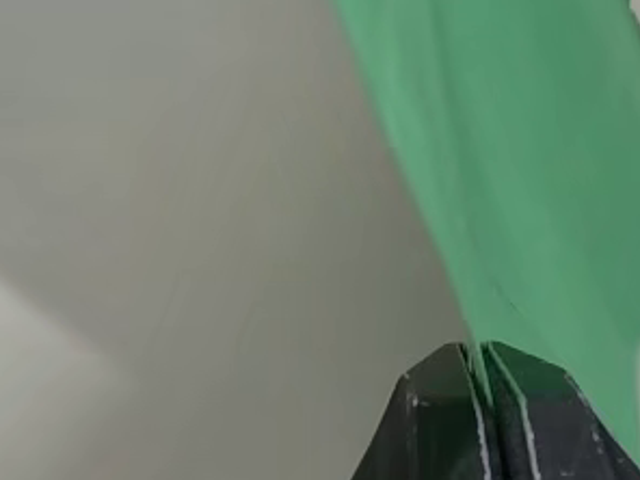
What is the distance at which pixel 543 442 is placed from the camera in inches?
2.66

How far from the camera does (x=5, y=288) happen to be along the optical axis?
15.8 cm

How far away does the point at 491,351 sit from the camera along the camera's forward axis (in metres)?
0.083

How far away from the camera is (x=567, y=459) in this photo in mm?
66

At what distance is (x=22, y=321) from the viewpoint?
0.157 metres

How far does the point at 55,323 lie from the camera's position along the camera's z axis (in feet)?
0.524

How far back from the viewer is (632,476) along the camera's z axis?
0.215ft
